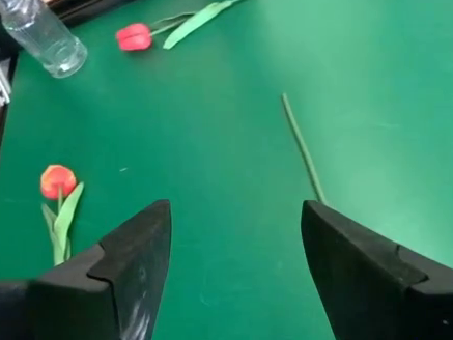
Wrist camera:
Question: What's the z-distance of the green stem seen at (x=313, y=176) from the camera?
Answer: 29.4 centimeters

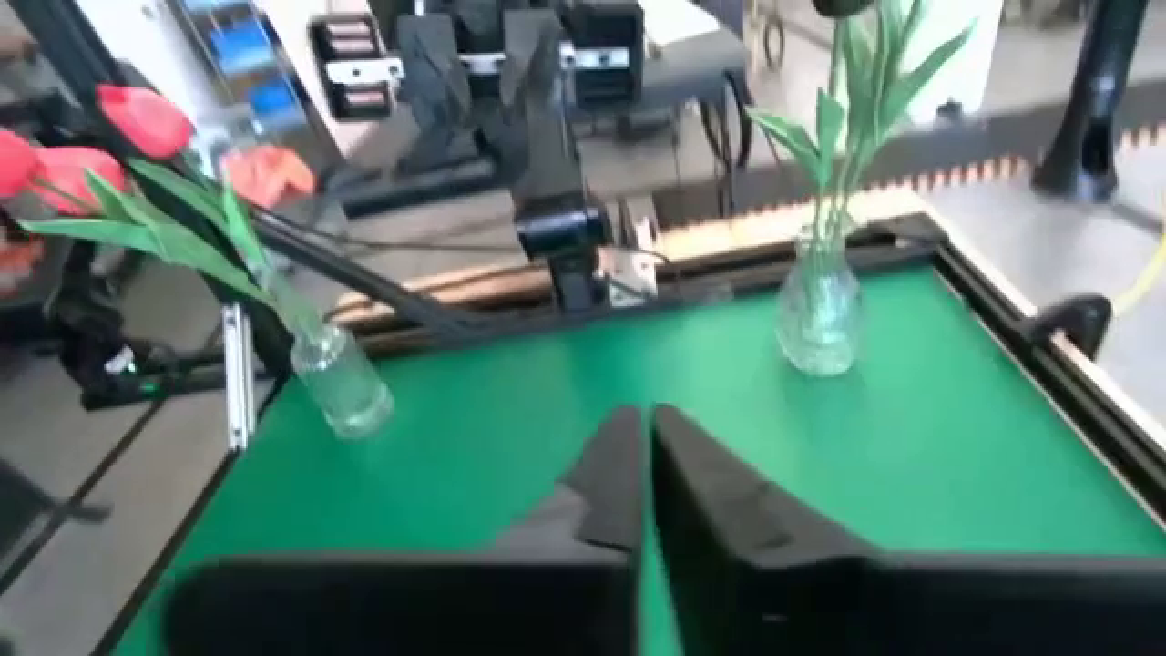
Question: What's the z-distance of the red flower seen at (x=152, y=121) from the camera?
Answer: 37.3 centimeters

